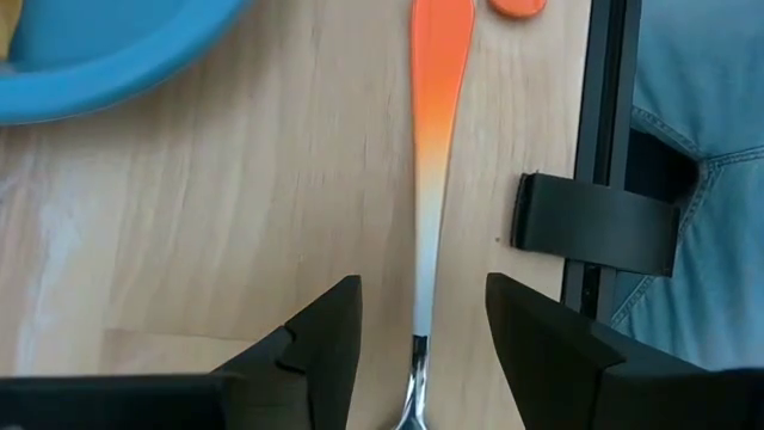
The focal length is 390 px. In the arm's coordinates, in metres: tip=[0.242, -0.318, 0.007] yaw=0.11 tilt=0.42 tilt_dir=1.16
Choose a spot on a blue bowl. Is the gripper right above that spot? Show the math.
Blue bowl: at (54, 77)
Spot straight below the gripper: (413, 282)
Offset right in the picture: about -0.086 m
Offset up in the picture: about 0.051 m
Picture right, in the arm's axes = (cos(yaw), sin(yaw)) = (cos(0.11), sin(0.11)) = (0.994, 0.110)
Picture up, in the arm's axes = (-sin(yaw), cos(yaw)) = (-0.110, 0.994)
Move = offset right * picture right + offset up * picture up = -0.086 * (0.994, 0.110) + 0.051 * (-0.110, 0.994) = (-0.091, 0.041) m
Target = tip + move = (0.242, -0.318) + (-0.091, 0.041) = (0.151, -0.277) m
Length of the move = sqrt((-0.091)^2 + 0.041^2) = 0.100 m
Lined up (within 0.02 m)? 0.100 >= 0.02, so no
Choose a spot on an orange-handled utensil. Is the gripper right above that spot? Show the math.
Orange-handled utensil: at (442, 17)
Spot straight below the gripper: (413, 282)
Offset right in the picture: about 0.010 m
Offset up in the picture: about 0.083 m
Picture right, in the arm's axes = (cos(yaw), sin(yaw)) = (cos(0.11), sin(0.11)) = (0.994, 0.110)
Picture up, in the arm's axes = (-sin(yaw), cos(yaw)) = (-0.110, 0.994)
Move = offset right * picture right + offset up * picture up = 0.010 * (0.994, 0.110) + 0.083 * (-0.110, 0.994) = (0.001, 0.084) m
Target = tip + move = (0.242, -0.318) + (0.001, 0.084) = (0.243, -0.234) m
Length of the move = sqrt(0.001^2 + 0.084^2) = 0.084 m
Lined up (within 0.02 m)? 0.084 >= 0.02, so no
